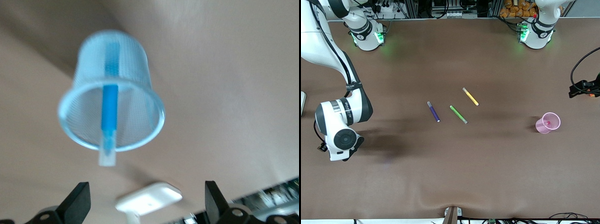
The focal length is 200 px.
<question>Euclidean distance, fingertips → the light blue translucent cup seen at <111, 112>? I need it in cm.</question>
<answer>7.4 cm</answer>
